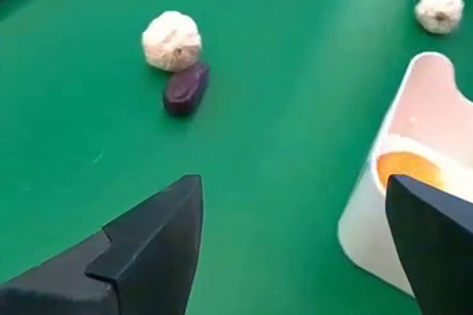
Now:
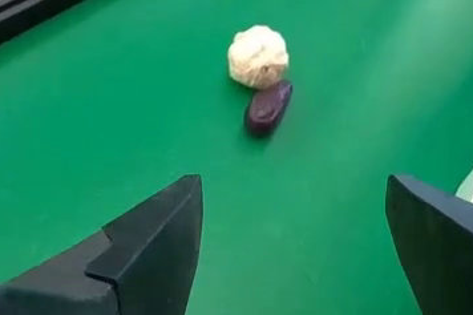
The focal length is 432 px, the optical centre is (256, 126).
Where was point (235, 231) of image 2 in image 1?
hidden
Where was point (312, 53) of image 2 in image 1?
[229, 33]
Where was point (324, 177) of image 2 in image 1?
[246, 146]
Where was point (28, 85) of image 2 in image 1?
out of view
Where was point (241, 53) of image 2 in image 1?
[153, 39]
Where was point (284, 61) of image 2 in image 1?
[197, 43]
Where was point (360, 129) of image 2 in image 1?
[278, 98]
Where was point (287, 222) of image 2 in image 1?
[212, 191]
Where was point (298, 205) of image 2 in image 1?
[221, 174]
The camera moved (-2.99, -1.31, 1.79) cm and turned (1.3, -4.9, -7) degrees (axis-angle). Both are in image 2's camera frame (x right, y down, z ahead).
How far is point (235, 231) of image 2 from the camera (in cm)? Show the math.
Match in image 1: hidden, so can't triangulate
Depth by eye ≈ 26.0 cm
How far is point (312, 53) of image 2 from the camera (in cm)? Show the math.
Match in image 1: (229, 33)
Lens distortion: small
Without the rotation = (229, 33) rotated by (-1.3, 4.9, 7) degrees = (277, 43)
Parallax in x = 277 - 312 = -35 px
Pixels from centre = 277 - 256 = 21 px
Depth = (focal length × move right - pixels from centre × move ahead) / parallax = (432 × (-2.99) - 21 × 1.79) / (-35) = (-1291.68 - 37.59) / (-35) = -1329.27 / (-35) = 38.0 cm
